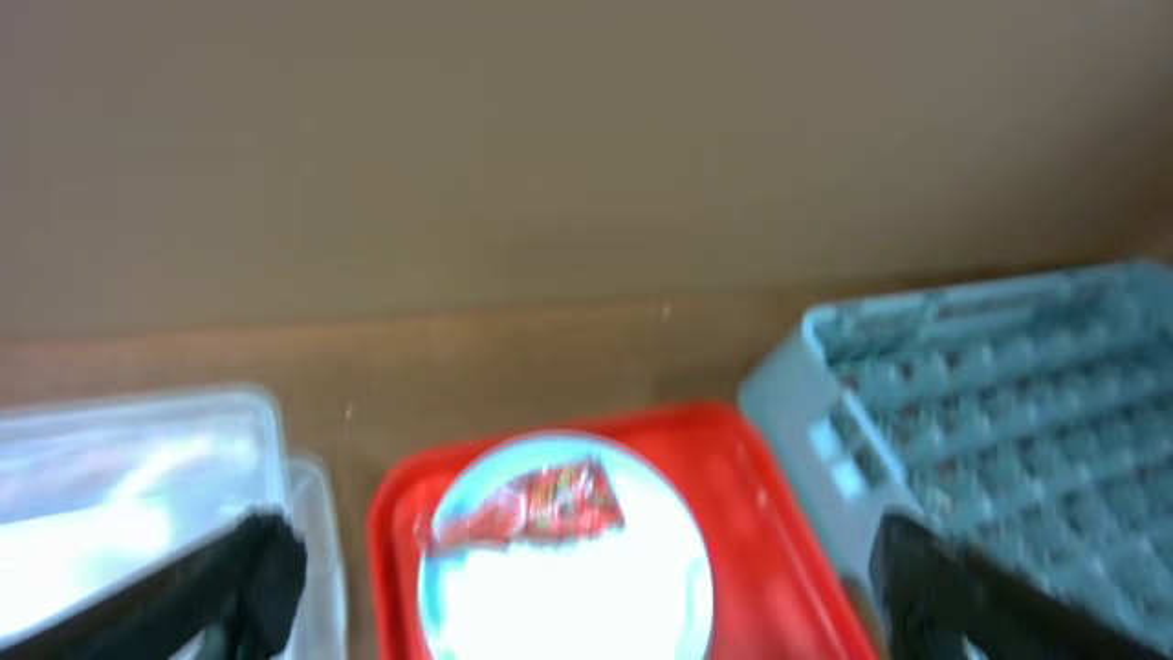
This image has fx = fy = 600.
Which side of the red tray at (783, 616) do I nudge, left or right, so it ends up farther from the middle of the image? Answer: left
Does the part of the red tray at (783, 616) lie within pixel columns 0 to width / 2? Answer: no
